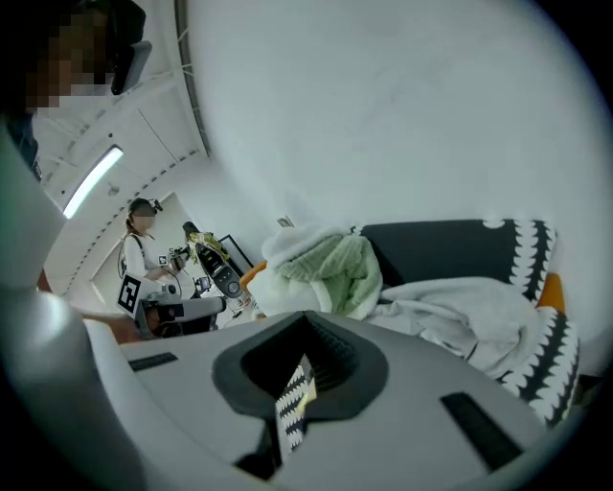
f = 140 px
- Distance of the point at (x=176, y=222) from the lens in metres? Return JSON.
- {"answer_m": 2.42}
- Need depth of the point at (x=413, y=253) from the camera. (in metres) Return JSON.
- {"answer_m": 0.34}
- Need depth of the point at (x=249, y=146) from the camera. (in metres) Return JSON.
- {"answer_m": 0.93}
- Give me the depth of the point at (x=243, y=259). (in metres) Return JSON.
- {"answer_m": 2.81}
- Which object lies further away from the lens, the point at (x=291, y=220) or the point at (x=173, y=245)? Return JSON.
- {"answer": "point at (x=173, y=245)"}
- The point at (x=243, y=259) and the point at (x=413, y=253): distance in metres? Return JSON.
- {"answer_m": 2.96}
